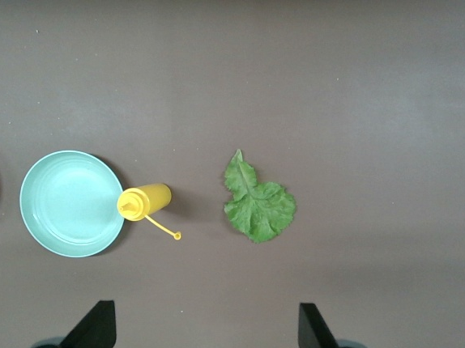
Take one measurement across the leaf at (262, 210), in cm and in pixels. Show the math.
Real size ≈ 14.1 cm
Opposite edges: (225, 178), (283, 228)
Size in pixels = √((283 - 225)² + (228 - 178)²) = 77 px
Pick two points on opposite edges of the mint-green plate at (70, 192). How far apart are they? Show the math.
Real size ≈ 19.8 cm
Opposite edges: (68, 150), (74, 257)
Size in pixels = √((74 - 68)² + (257 - 150)²) = 107 px
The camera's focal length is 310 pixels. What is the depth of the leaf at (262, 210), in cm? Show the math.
Depth = focal length × real size / size in pixels = 310 × 14.1 / 77 = 56.8 cm
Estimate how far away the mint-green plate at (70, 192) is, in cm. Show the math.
Depth = focal length × real size / size in pixels = 310 × 19.8 / 107 = 57.4 cm
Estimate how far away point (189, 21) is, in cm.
54.8
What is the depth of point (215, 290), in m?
0.60
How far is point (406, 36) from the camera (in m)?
0.53
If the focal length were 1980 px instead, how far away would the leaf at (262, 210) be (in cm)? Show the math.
Depth = focal length × real size / size in pixels = 1980 × 14.1 / 77 = 362.6 cm
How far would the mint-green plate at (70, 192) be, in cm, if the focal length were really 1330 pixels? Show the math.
Depth = focal length × real size / size in pixels = 1330 × 19.8 / 107 = 246.1 cm
